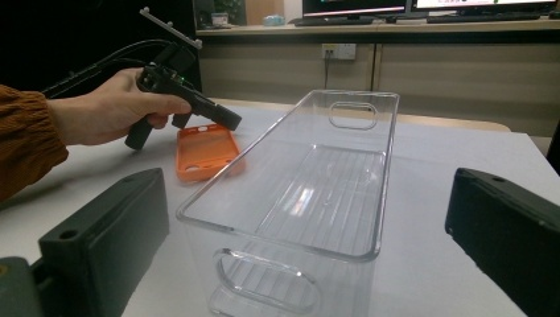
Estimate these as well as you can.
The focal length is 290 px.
What depth does the camera see the point at 127,82 at? In m, please.
0.336 metres.
depth of the point at 178,118
In m, please.
0.374 metres.
Can you tell how far the point at 101,32 is from the camera? In m, please.
1.062 metres.
Give the depth of the point at 291,83 relative to the camera. In m, please.
1.594 metres.
